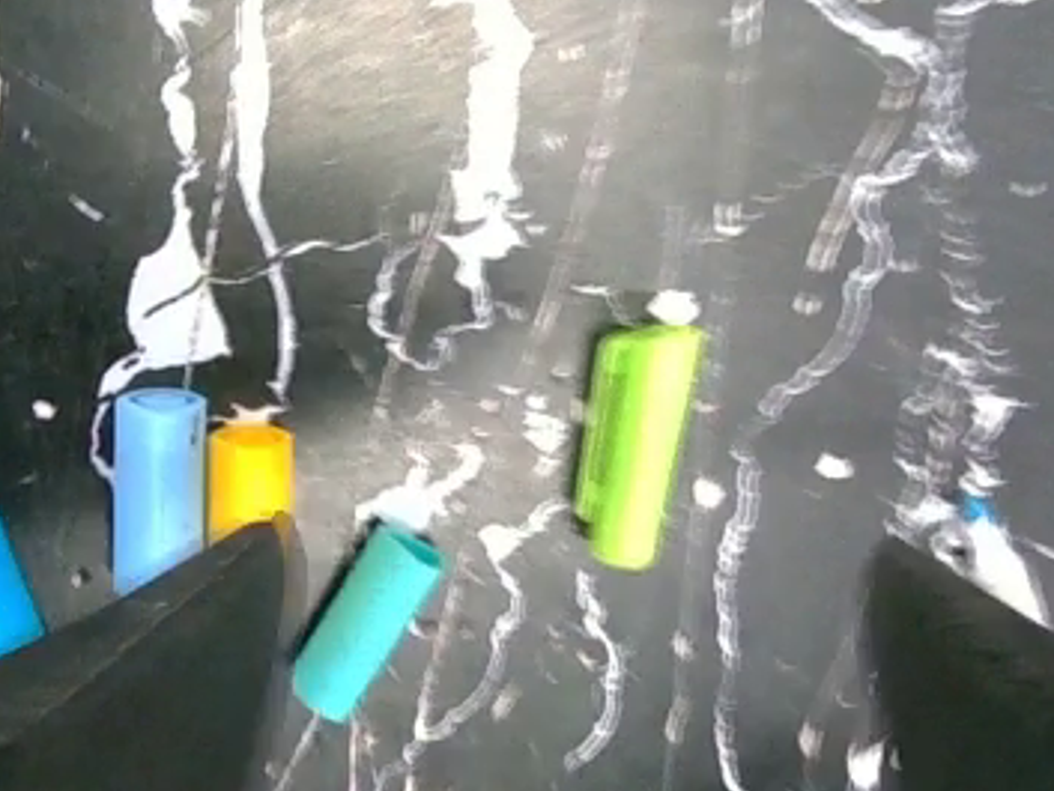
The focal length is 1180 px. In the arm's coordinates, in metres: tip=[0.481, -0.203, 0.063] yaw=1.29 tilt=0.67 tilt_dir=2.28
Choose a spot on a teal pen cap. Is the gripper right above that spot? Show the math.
Teal pen cap: pixel (398, 568)
Where the gripper would land: (460, 435)
Offset right in the picture ~ -0.013 m
Offset up in the picture ~ -0.018 m
Picture right, in the arm's axes = (cos(yaw), sin(yaw)) = (cos(1.29), sin(1.29)) = (0.277, 0.961)
Picture up, in the arm's axes = (-sin(yaw), cos(yaw)) = (-0.961, 0.277)
Move = offset right * picture right + offset up * picture up = -0.013 * (0.277, 0.961) + (-0.018) * (-0.961, 0.277) = (0.014, -0.017) m
New position = tip + move = (0.481, -0.203) + (0.014, -0.017) = (0.495, -0.220) m
Length of the move = sqrt(0.014**2 + (-0.017)**2) = 0.022 m
Lined up (within 0.02 m)? 0.022 >= 0.02, so no
